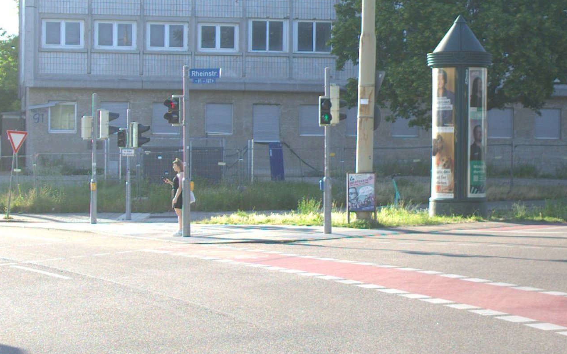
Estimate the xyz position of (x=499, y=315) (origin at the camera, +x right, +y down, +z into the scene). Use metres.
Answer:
(2.13, 1.35, 15.11)

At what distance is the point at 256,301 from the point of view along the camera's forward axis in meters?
16.8

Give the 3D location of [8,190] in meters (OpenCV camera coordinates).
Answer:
(-10.39, 0.50, 57.42)

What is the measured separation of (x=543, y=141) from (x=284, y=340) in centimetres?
5883

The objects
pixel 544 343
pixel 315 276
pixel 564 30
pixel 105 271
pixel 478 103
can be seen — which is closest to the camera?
pixel 544 343

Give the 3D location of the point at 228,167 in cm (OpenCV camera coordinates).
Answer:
(-200, -34, 5598)

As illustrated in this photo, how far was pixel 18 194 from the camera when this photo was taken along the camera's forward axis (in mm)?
51734

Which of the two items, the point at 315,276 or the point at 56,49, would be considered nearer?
the point at 315,276

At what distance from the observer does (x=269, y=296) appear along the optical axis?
1730cm

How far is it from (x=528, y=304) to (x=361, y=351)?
4.00 meters

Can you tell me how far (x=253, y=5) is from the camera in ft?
224

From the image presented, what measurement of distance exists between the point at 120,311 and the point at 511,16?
36133mm

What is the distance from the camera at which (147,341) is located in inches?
521

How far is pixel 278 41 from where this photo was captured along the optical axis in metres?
68.5

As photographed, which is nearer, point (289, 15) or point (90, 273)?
point (90, 273)

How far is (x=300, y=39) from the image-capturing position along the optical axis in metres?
68.7

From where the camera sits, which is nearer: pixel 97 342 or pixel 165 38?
pixel 97 342

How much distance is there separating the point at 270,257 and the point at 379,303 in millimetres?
7661

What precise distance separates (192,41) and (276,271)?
4760 cm

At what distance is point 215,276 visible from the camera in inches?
801

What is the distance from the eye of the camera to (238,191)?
52.1 m

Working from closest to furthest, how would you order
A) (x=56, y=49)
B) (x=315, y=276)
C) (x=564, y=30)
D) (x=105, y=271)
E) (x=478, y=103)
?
(x=315, y=276)
(x=105, y=271)
(x=478, y=103)
(x=564, y=30)
(x=56, y=49)

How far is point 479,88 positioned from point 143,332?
89.1ft
